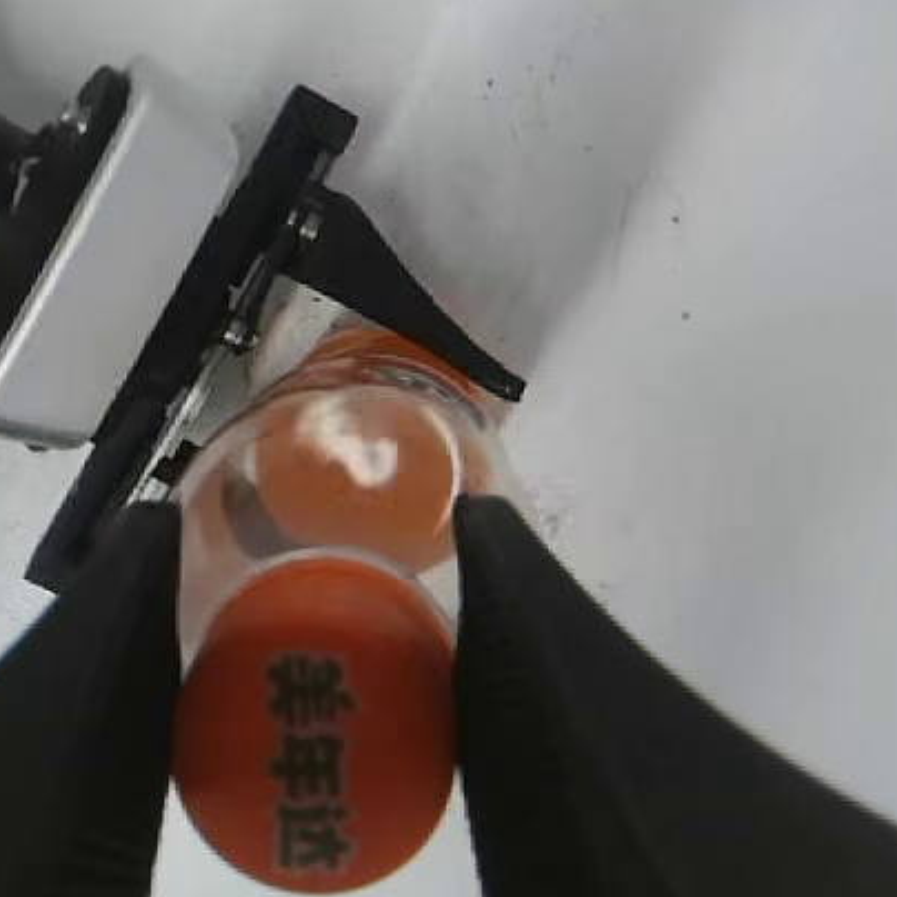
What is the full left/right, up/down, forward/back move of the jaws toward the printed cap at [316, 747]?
0.1 cm to the left / 0.4 cm down / 2.0 cm back.
